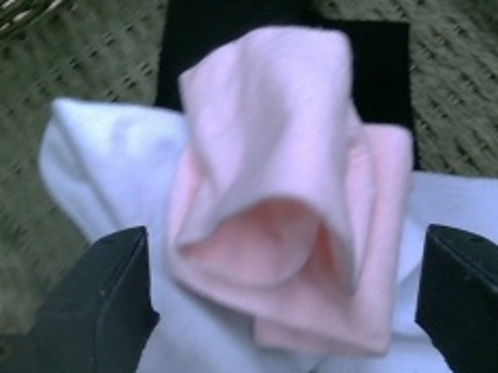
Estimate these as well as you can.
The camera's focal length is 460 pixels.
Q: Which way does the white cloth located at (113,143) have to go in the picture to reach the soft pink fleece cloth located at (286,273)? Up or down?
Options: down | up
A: down
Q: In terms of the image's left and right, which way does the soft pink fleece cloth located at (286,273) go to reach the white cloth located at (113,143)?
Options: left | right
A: left
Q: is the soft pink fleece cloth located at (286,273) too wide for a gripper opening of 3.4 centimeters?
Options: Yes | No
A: Yes
